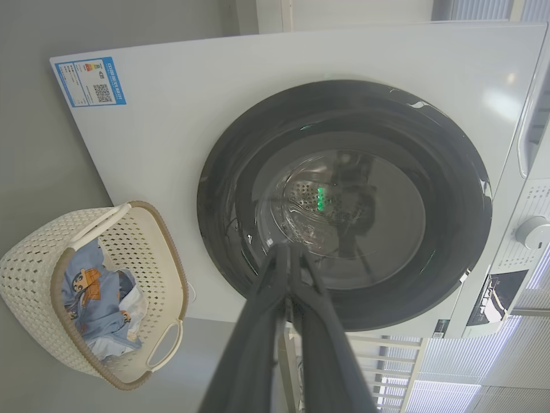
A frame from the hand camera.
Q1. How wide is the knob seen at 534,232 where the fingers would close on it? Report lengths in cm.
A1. Around 4.9 centimeters, I'd say.

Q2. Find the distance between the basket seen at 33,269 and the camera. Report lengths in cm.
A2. I'd say 33.8 centimeters.

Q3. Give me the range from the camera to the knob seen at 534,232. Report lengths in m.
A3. It's about 0.416 meters away.

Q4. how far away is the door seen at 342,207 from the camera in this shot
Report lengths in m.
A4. Maybe 0.505 meters.

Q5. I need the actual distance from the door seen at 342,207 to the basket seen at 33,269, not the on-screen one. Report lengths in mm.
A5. 446 millimeters

